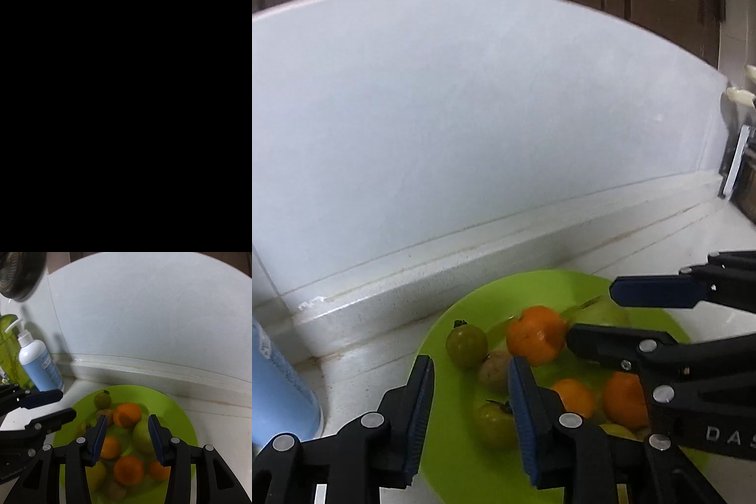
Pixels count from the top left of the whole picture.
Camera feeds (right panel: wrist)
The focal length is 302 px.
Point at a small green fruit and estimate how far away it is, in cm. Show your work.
Pixel: (466, 345)
Opposite edges: (453, 364), (480, 327)
Size in the image = √((480 − 453)² + (364 − 327)²) = 46 px
Actual size ≈ 3.0 cm
Depth = focal length × actual size ÷ size in the image = 302 × 3.0 ÷ 46 = 19.7 cm
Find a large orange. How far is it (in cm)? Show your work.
Pixel: (534, 335)
Opposite edges: (511, 320), (563, 349)
Size in the image = √((563 − 511)² + (349 − 320)²) = 60 px
Actual size ≈ 3.9 cm
Depth = focal length × actual size ÷ size in the image = 302 × 3.9 ÷ 60 = 19.6 cm
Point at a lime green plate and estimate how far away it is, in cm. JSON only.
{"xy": [475, 485], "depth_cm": 14.1}
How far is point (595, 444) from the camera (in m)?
0.065
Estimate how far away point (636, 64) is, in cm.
19.5
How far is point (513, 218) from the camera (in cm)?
25.0
